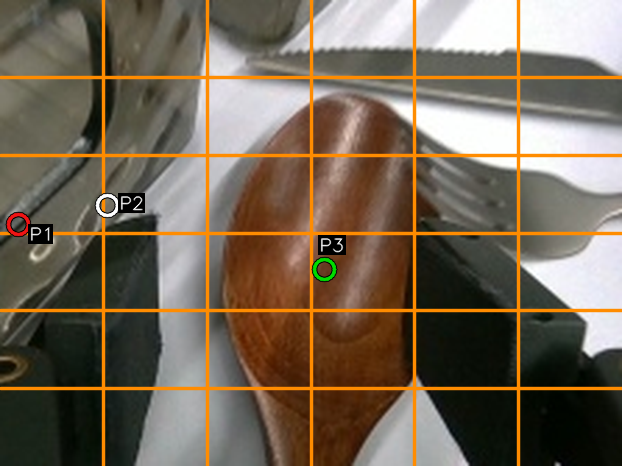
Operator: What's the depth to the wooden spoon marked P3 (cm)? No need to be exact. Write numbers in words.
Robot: Ten centimetres.
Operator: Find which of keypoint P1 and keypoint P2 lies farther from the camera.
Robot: Keypoint P2.
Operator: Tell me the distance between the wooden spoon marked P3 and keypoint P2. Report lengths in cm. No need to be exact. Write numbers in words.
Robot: Four centimetres.
